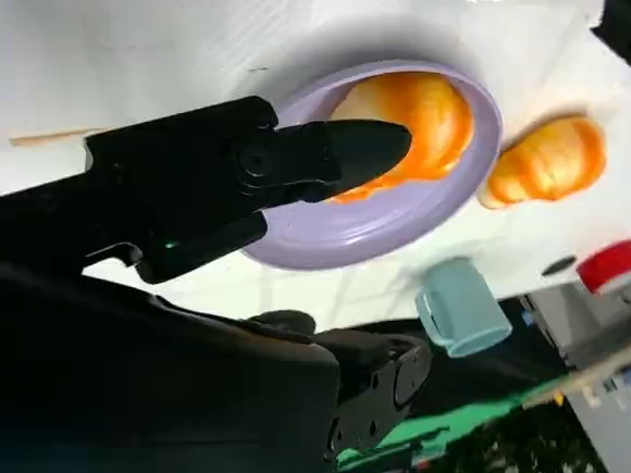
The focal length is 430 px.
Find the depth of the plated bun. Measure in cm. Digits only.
22.6
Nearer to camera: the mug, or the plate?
plate
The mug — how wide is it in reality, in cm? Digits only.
8.7
